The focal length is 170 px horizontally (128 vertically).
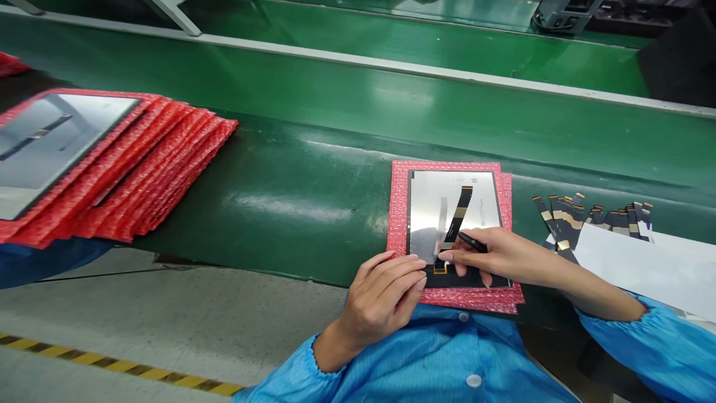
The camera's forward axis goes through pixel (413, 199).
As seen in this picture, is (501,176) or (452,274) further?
(501,176)

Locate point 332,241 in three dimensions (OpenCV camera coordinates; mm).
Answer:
(-126, 86, 272)

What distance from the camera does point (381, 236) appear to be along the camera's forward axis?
0.906 ft

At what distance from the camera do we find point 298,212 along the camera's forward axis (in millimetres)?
287

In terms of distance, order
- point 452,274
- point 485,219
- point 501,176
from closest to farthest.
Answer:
point 452,274 → point 485,219 → point 501,176

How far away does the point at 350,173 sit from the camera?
1.026 feet

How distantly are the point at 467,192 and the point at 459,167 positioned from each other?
0.113 meters

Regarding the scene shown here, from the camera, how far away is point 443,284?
247 mm

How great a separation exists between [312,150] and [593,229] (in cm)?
52.5

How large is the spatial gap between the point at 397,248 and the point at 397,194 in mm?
111

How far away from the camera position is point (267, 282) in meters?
0.918

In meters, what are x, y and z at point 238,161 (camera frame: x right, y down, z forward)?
(-0.315, -0.091, 0.313)

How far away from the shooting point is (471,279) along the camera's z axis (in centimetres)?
24.9

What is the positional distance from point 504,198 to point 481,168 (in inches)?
3.18

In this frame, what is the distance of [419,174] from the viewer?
0.986 feet

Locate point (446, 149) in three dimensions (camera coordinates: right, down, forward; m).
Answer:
(0.064, -0.131, 0.342)

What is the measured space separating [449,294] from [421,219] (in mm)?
140

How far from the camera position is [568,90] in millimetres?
430

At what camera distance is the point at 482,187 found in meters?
0.296

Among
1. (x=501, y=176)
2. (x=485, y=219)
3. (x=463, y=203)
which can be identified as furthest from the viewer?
(x=501, y=176)

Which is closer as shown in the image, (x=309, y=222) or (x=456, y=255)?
(x=456, y=255)

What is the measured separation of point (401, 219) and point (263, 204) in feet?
0.765
